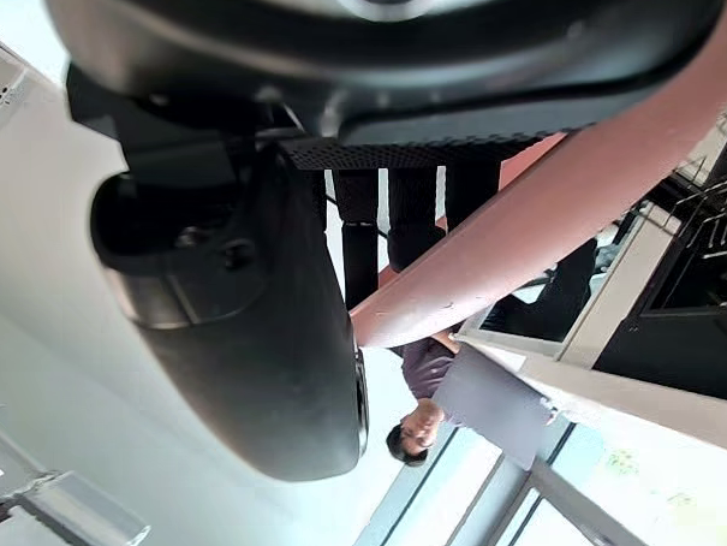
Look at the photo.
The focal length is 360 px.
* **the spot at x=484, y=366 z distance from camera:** 120.3 cm
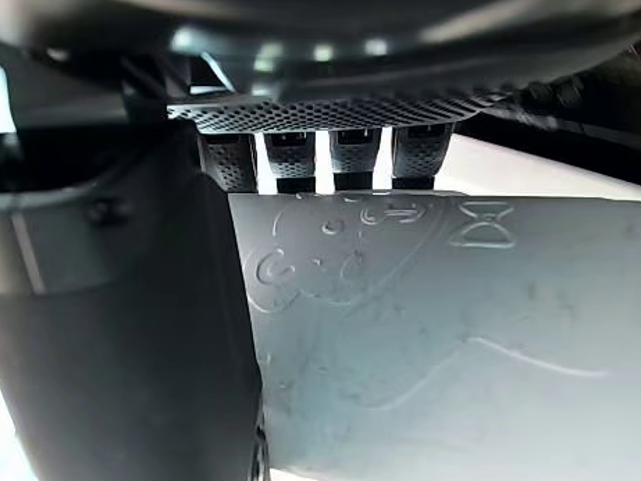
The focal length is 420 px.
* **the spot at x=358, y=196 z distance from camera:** 9.8 cm
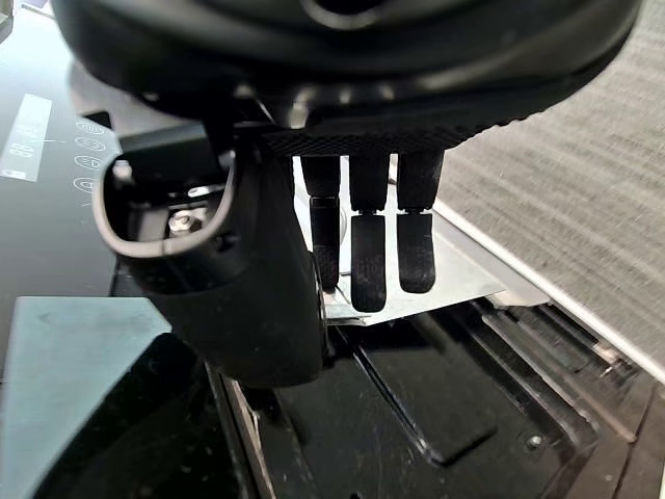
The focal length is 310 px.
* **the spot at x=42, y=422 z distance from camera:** 8.5 cm
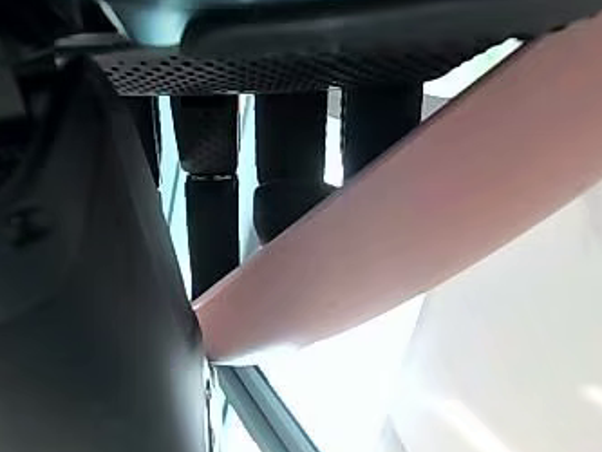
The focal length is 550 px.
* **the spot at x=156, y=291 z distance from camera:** 6.3 cm
